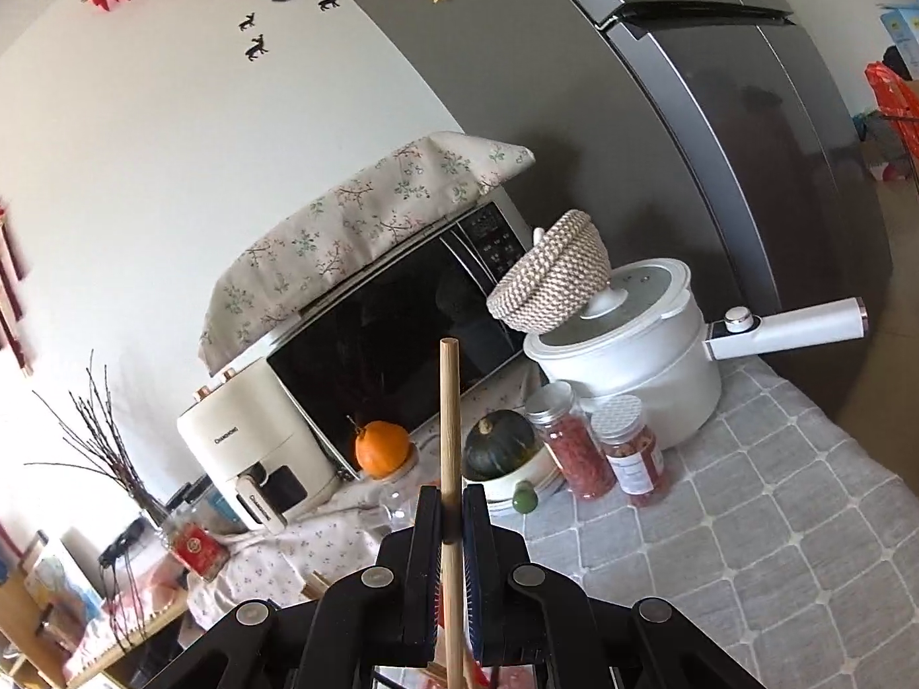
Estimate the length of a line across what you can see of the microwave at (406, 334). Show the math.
True span: about 44.3 cm
Edge pixels: (301, 411), (524, 250)
Span in pixels = sqrt((524 - 301)^2 + (411 - 250)^2) = 275 px
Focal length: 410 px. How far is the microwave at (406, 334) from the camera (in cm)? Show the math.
Depth = focal length * true span / span in pixels = 410 * 44.3 / 275 = 66.0 cm
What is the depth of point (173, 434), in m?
0.835
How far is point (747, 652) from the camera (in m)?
0.205
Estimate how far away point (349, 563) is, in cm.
66.5
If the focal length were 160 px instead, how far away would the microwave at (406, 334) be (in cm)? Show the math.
Depth = focal length * true span / span in pixels = 160 * 44.3 / 275 = 25.8 cm
